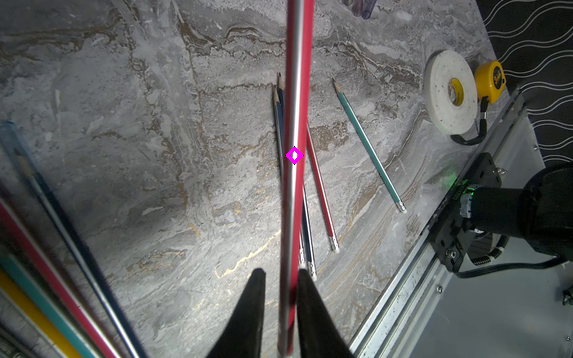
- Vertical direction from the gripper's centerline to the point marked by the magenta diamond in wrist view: up
